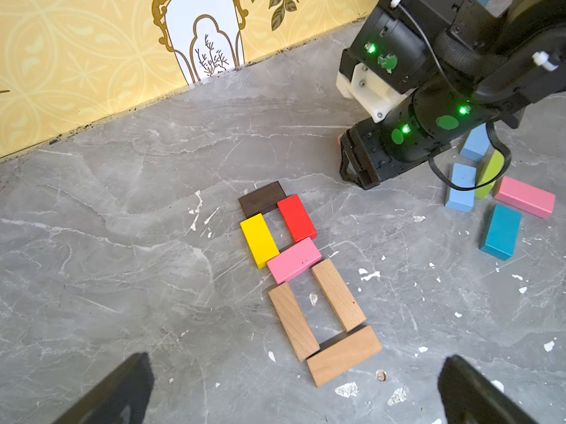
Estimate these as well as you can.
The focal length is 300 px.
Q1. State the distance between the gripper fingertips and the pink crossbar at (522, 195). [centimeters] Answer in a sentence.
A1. The pink crossbar at (522, 195) lies roughly 39.9 centimeters from the fingertips.

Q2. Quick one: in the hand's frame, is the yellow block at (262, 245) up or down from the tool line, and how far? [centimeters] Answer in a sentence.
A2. The TCP, moving up or down in the gripper's frame to center on the yellow block at (262, 245), needs to go 11.9 centimeters down.

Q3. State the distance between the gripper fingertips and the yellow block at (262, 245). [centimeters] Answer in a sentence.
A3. The yellow block at (262, 245) lies roughly 26.8 centimeters from the fingertips.

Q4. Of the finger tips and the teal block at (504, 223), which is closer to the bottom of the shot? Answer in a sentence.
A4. The finger tips are closer to the bottom edge than the teal block at (504, 223).

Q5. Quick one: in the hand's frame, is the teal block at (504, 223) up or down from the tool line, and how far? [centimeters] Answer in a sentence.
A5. The gripper's vertical error to the teal block at (504, 223), expressed in its own frame, is 9.2 centimeters down.

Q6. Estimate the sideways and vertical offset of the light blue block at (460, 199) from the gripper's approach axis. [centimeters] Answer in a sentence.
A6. To center the light blue block at (460, 199) on the tool axis, the gripper moves 21.2 centimeters right and 7.6 centimeters down.

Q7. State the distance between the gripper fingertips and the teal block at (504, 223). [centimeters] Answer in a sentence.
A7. The teal block at (504, 223) lies roughly 36.0 centimeters from the fingertips.

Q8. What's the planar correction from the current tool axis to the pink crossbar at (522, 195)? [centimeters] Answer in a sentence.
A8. The sideways and vertical offset from the gripper's axis to the pink crossbar at (522, 195) is 28.7 centimeters right and 7.1 centimeters down.

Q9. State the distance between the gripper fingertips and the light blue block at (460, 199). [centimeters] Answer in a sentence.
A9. The light blue block at (460, 199) lies roughly 35.1 centimeters from the fingertips.

